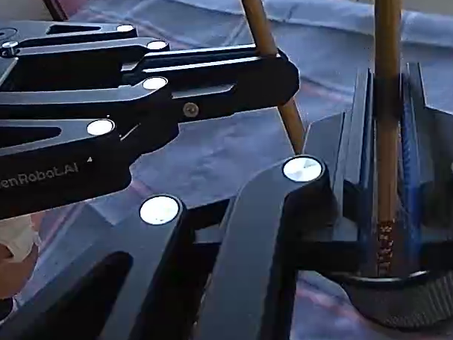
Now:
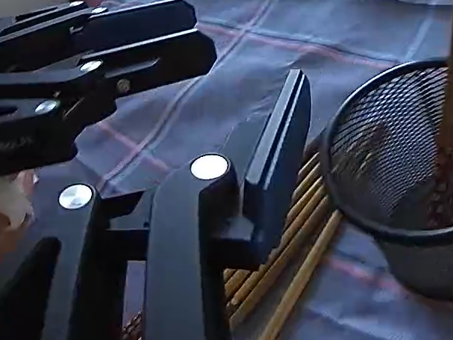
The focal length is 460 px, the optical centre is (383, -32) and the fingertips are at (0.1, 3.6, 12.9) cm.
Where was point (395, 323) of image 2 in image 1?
out of view
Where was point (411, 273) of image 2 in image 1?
[367, 303]
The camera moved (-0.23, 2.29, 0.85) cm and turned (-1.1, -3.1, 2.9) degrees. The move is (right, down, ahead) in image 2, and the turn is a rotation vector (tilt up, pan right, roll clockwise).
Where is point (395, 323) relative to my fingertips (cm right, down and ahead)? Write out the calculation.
In image 1: out of view, so can't triangulate
Depth ~ 17.9 cm
Right of the camera ~ 0.6 cm
Down from the camera ~ 17.7 cm
From the fingertips = (right, down, depth) - fingertips = (0.6, 17.7, 17.9) - (0.1, 3.6, 12.9) = (0.5, 14.1, 5.0) cm
Between the fingers? no
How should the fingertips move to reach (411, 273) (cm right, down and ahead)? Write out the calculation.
In image 1: (367, 303)
Lens distortion: too large to triangulate
Depth ~ 18.0 cm
Right of the camera ~ 1.3 cm
Down from the camera ~ 14.2 cm
From the fingertips = (right, down, depth) - fingertips = (1.3, 14.2, 18.0) - (0.1, 3.6, 12.9) = (1.2, 10.6, 5.1) cm
Between the fingers? no
